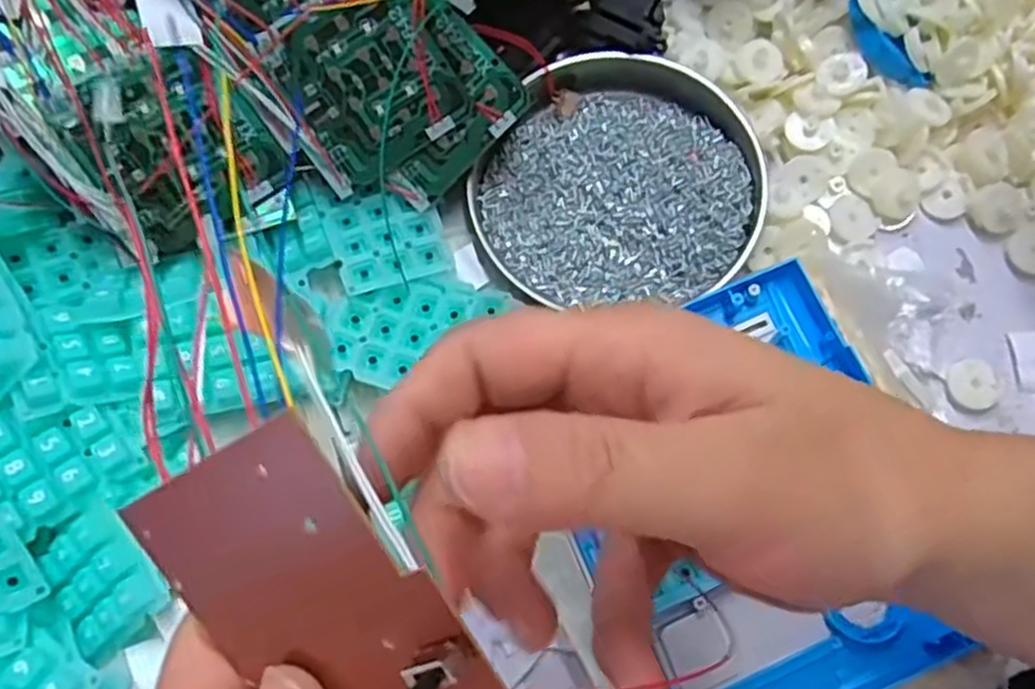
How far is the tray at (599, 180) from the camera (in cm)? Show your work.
Edges: (466, 180), (767, 178)
Actual span ≈ 14.6 cm
Span in the image = √((767 − 466)² + (180 − 178)²) = 301 px
Focal length ≈ 770 px
Depth = focal length × actual span / span in the image = 770 × 14.6 / 301 = 37.3 cm
